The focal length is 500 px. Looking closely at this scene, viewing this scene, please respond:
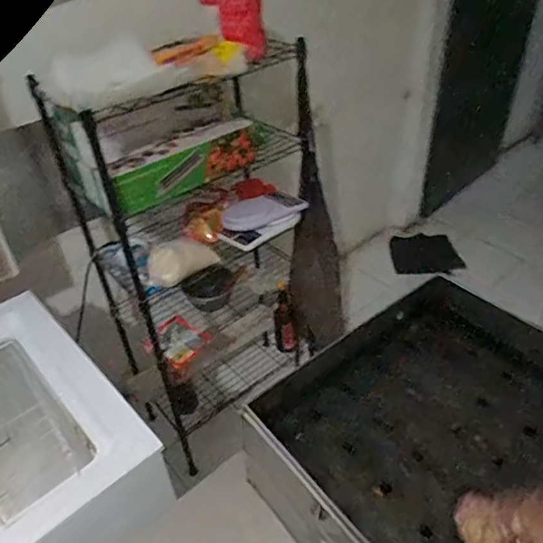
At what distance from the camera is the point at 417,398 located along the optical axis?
2.320 feet

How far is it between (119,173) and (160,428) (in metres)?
0.961

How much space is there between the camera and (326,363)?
728mm

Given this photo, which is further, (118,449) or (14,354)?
(14,354)

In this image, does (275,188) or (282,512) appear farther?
(275,188)

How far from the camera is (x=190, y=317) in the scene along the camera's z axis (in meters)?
1.498

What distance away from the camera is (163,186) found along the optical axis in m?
1.108

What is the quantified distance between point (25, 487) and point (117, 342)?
1.837 feet

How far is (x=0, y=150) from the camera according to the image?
49.88 inches

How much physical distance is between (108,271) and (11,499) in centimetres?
57.3

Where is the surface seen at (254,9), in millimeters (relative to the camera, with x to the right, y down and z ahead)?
(-35, -536, 1028)

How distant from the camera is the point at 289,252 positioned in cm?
159.8

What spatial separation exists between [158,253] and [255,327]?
71.9 cm

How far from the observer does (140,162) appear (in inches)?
40.45

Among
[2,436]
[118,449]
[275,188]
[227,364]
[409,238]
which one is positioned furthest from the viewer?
[409,238]

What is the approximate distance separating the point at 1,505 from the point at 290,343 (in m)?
0.970

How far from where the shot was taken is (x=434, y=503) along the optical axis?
2.008 ft

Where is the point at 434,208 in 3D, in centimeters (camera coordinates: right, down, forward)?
(73.6, -28.3, 227.5)

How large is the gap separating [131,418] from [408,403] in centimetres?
46.3

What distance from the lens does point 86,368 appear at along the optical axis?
0.954 metres

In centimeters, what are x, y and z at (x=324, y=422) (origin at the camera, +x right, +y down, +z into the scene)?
(7.1, 20.5, 68.5)

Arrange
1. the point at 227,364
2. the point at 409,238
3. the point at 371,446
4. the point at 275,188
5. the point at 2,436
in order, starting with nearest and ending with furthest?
the point at 371,446
the point at 2,436
the point at 275,188
the point at 227,364
the point at 409,238

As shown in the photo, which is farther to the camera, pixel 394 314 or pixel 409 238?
pixel 409 238
